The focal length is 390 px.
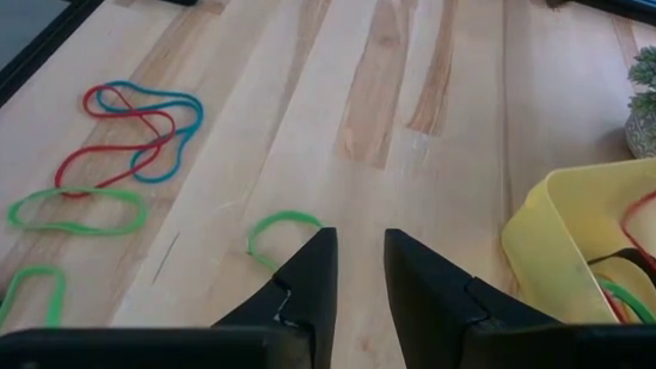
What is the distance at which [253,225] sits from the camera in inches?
10.15

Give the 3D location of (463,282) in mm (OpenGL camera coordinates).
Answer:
(26, -19, -74)

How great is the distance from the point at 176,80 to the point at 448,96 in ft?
0.766

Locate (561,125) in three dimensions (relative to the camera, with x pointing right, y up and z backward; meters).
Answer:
(0.215, 0.054, -0.355)

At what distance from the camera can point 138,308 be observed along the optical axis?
0.725 ft

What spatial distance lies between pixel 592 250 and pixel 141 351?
332 mm

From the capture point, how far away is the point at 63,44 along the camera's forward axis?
0.307 metres

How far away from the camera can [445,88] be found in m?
0.354

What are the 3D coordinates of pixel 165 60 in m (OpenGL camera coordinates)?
(-0.133, 0.102, -0.317)

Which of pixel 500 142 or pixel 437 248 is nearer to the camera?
pixel 437 248

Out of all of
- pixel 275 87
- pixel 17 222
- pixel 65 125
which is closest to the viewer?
pixel 17 222

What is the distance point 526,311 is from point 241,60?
0.314 metres

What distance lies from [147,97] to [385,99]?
0.191m

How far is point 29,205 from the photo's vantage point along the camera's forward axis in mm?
240

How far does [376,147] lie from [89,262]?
21.0cm

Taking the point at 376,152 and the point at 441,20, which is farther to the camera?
the point at 441,20

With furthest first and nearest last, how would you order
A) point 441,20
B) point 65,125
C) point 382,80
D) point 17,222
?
point 441,20 > point 382,80 > point 65,125 > point 17,222

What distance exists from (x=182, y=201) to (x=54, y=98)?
12.8cm

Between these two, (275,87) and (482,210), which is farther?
(275,87)

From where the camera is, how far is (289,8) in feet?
1.235

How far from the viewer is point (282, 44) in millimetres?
349

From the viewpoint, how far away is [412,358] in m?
0.085

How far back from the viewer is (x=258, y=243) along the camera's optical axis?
25.2cm
